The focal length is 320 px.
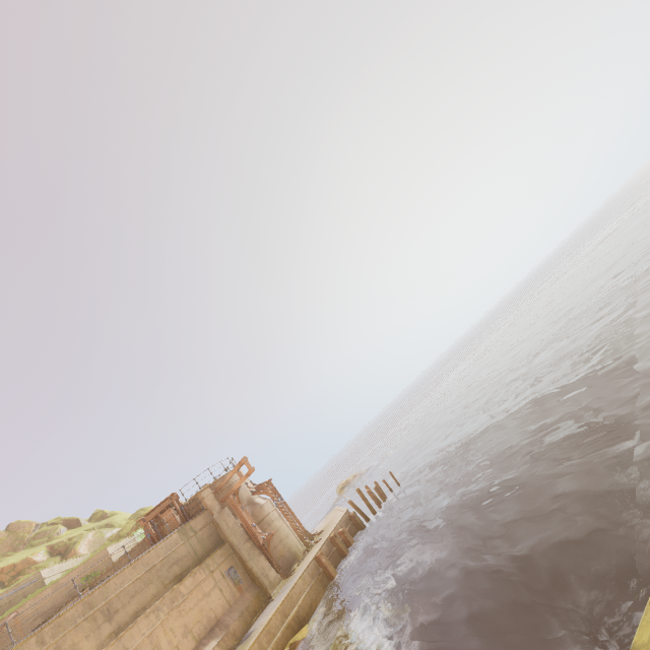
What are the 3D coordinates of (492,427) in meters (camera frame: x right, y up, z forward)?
(11.16, -6.82, 21.72)

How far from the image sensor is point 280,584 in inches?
706

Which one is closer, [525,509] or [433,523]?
[525,509]

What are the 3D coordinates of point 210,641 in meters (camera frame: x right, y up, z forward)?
(-5.17, -14.32, 14.71)

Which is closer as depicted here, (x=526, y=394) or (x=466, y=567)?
(x=466, y=567)

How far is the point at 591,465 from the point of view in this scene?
10.4 metres

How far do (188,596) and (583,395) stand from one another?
20.9 meters

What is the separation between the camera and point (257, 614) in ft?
53.6

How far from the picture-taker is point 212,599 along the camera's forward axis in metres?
16.1

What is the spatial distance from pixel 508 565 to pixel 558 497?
2733 millimetres

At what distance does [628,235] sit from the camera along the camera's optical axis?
45.7 m

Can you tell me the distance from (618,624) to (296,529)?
18.3 meters

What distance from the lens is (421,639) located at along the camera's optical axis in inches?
365

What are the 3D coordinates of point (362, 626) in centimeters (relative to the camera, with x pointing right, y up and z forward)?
(141, -1142, 1233)

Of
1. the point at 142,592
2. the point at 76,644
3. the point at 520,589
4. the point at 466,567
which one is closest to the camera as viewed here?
the point at 520,589

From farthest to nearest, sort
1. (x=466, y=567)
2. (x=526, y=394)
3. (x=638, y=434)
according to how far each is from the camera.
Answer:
(x=526, y=394), (x=466, y=567), (x=638, y=434)

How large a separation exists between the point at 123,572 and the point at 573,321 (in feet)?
118

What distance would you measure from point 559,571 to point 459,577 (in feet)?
12.9

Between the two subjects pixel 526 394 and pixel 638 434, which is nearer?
pixel 638 434

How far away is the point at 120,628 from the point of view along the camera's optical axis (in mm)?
13578

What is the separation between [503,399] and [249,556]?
20668 millimetres

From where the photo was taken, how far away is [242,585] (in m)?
17.4

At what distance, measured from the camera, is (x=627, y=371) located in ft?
45.1
